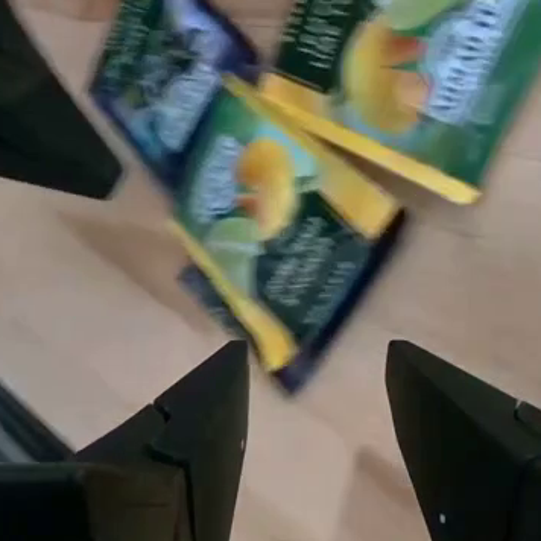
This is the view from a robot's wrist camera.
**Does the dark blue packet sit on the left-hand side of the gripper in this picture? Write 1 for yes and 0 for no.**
1

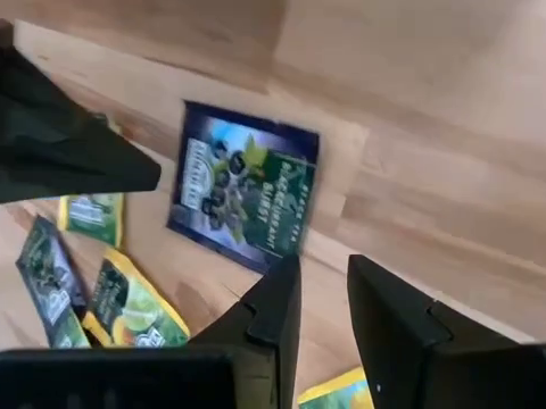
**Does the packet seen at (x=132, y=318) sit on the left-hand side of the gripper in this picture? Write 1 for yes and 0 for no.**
1

